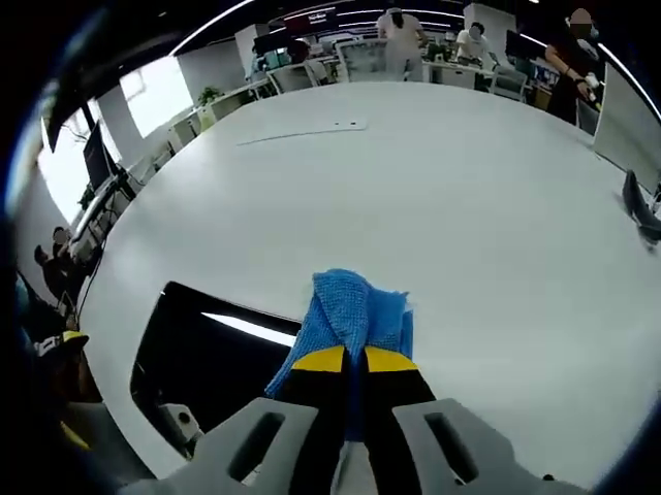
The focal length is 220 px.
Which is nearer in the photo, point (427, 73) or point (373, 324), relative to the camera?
point (373, 324)

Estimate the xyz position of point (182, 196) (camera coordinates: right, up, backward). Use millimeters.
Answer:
(-308, 105, -328)

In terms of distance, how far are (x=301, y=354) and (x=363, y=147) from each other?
0.29 metres

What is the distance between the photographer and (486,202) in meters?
0.20

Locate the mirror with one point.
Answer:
(207, 361)

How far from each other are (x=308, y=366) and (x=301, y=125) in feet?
1.55

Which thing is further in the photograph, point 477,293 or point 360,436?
point 477,293

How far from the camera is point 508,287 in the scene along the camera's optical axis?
139 mm

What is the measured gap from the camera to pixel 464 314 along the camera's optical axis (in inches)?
5.32

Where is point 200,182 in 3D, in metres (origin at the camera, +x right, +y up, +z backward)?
(-0.275, 0.134, -0.345)

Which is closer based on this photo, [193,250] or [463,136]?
[193,250]

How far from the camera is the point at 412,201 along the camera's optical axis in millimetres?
213

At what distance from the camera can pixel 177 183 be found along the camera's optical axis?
38.8 centimetres

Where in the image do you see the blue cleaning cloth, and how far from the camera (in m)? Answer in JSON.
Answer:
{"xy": [351, 309], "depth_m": 0.113}

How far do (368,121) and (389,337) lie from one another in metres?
0.41

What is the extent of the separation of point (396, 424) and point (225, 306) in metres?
0.16

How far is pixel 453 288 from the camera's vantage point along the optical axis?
0.489 ft

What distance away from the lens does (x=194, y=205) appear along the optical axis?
11.48 inches

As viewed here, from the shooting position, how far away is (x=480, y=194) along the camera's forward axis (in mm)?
208
